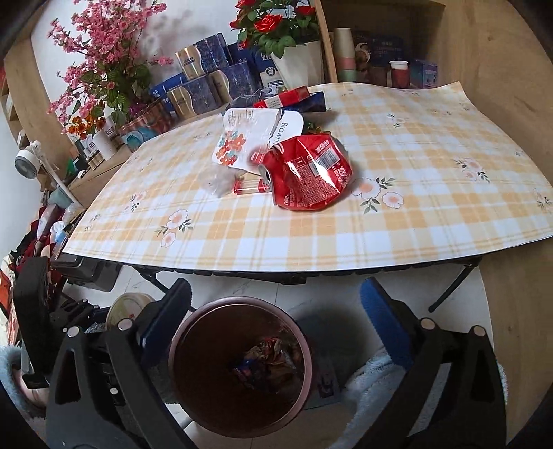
the bin at pixel 238,366 distance to camera	17 in
relative depth the plastic package at pixel 256,138 wrt the tabletop at pixel 415,214	4 in
sensor-to-pixel 232,163 distance	13 in
real distance the plastic package at pixel 256,138 to the tabletop at pixel 415,214	10 in
